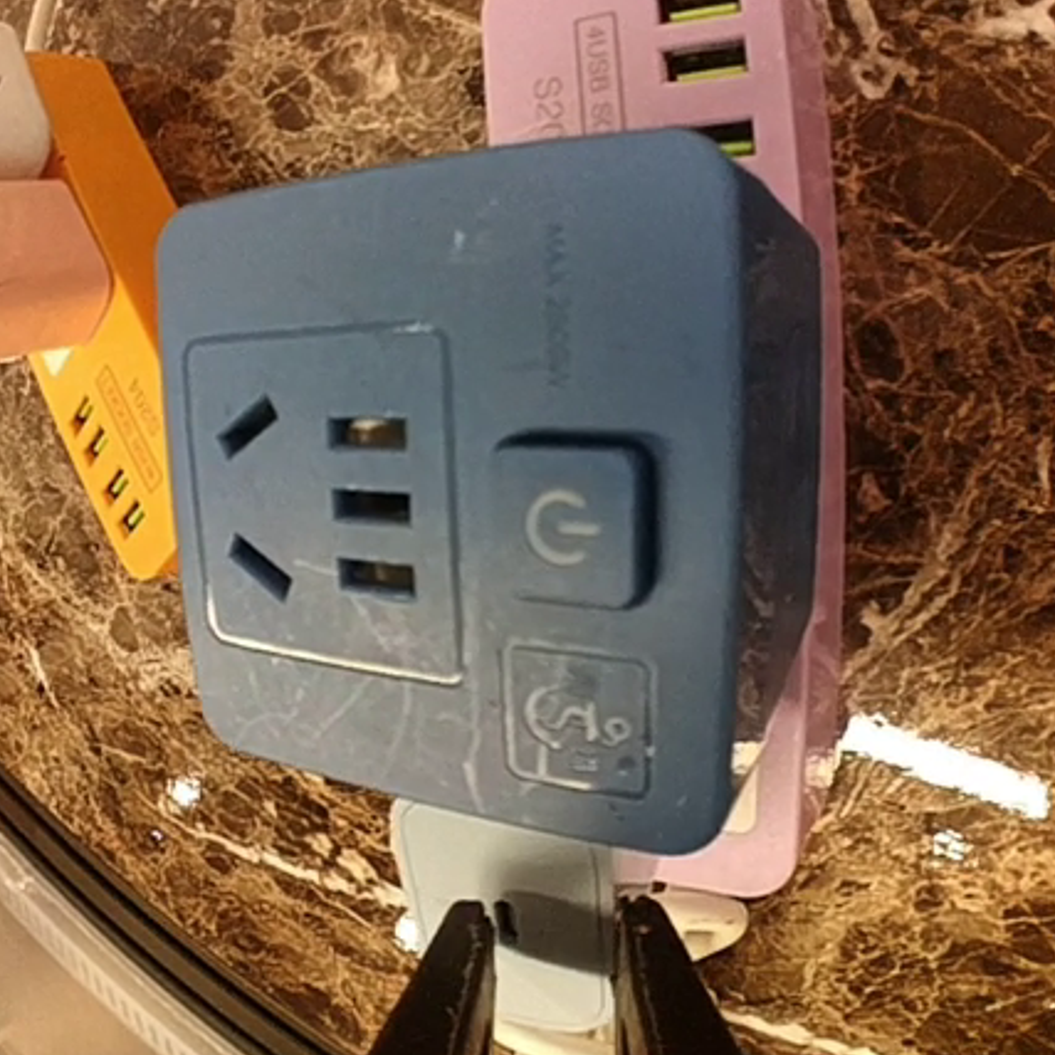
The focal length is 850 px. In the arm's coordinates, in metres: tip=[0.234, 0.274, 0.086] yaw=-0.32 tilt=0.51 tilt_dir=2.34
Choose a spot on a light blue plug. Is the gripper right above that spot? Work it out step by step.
Light blue plug: at (529, 898)
Where the gripper would land: (733, 696)
Gap right in the picture ~ -0.001 m
Gap up in the picture ~ 0.009 m, after correcting for the viewing angle (in raw pixels, the point is below the landing spot)
Picture right, in the arm's axes = (cos(yaw), sin(yaw)) = (cos(-0.32), sin(-0.32)) = (0.949, -0.315)
Picture up, in the arm's axes = (-sin(yaw), cos(yaw)) = (0.315, 0.949)
Move = gap right * picture right + gap up * picture up = -0.001 * (0.949, -0.315) + 0.009 * (0.315, 0.949) = (0.002, 0.009) m
Target = tip + move = (0.234, 0.274) + (0.002, 0.009) = (0.236, 0.283) m
Distance to move = sqrt(0.002**2 + 0.009**2) = 0.009 m
Lined up (within 0.02 m)? 0.009 < 0.02, so yes
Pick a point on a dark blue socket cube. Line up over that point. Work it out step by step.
Dark blue socket cube: at (483, 480)
Where the gripper would land: (733, 696)
Gap right in the picture ~ 0.003 m
Gap up in the picture ~ 0.059 m
Picture right, in the arm's axes = (cos(yaw), sin(yaw)) = (cos(-0.32), sin(-0.32)) = (0.949, -0.315)
Picture up, in the arm's axes = (-sin(yaw), cos(yaw)) = (0.315, 0.949)
Move = gap right * picture right + gap up * picture up = 0.003 * (0.949, -0.315) + 0.059 * (0.315, 0.949) = (0.021, 0.055) m
Target = tip + move = (0.234, 0.274) + (0.021, 0.055) = (0.255, 0.329) m
Distance to move = sqrt(0.021**2 + 0.055**2) = 0.059 m
Lined up before the move (within 0.02 m)? 0.059 >= 0.02, so no
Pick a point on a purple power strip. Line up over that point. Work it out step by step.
Purple power strip: at (705, 23)
Where the gripper would land: (733, 696)
Gap right in the picture ~ 0.002 m
Gap up in the picture ~ 0.114 m
Picture right, in the arm's axes = (cos(yaw), sin(yaw)) = (cos(-0.32), sin(-0.32)) = (0.949, -0.315)
Picture up, in the arm's axes = (-sin(yaw), cos(yaw)) = (0.315, 0.949)
Move = gap right * picture right + gap up * picture up = 0.002 * (0.949, -0.315) + 0.114 * (0.315, 0.949) = (0.038, 0.108) m
Target = tip + move = (0.234, 0.274) + (0.038, 0.108) = (0.272, 0.382) m
Distance to move = sqrt(0.038**2 + 0.108**2) = 0.114 m
Lined up before the move (within 0.02 m)? 0.114 >= 0.02, so no
